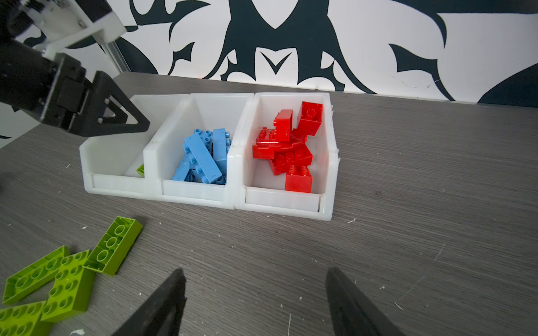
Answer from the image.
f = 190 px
Only counting the approach direction, the lime green brick at 109,253 is forward of the fingertip plane by 105 mm.
To grasp the blue brick at 195,148, the jaws have to slide left.
The gripper is lined up with the studs-up brick at 68,300 once it moves 203 mm left and 123 mm down.
In the gripper's forward direction, the gap from the tips to the studs-up brick at 68,300 measures 62 mm.
Horizontally, the lime green brick at 109,253 is offset from the gripper to the left.
Seen from the camera, the blue brick at 195,148 lies at a depth of 265 mm.
